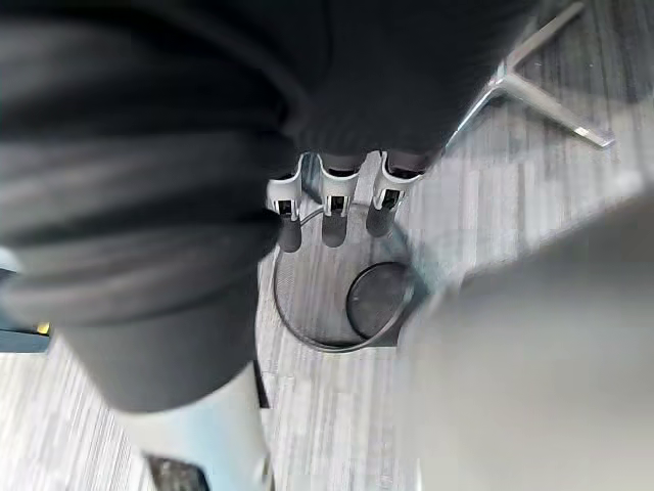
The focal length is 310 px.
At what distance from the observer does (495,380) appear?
12.6 cm

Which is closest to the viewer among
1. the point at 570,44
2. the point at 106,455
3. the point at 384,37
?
the point at 384,37

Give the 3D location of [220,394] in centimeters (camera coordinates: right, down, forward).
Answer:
(-2.0, 2.8, 6.5)

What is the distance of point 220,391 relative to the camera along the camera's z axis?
0.211 feet

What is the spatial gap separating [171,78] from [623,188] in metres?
0.689

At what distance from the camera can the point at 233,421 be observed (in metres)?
0.068

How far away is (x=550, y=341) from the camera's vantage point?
0.154m

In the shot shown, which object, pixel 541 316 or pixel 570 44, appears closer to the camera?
pixel 541 316

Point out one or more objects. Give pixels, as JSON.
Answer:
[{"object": "small black mesh bin", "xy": [307, 336]}]

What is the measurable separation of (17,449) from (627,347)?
75.70 inches

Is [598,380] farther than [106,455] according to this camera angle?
No

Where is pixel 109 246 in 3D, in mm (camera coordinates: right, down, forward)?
(-31, -2, 46)

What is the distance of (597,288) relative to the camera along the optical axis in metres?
0.147

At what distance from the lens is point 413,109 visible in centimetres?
6.4

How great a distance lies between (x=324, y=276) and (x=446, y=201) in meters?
0.302

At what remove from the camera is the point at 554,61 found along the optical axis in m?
0.574

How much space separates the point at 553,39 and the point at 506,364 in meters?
0.758

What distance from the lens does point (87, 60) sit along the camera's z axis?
0.120 feet
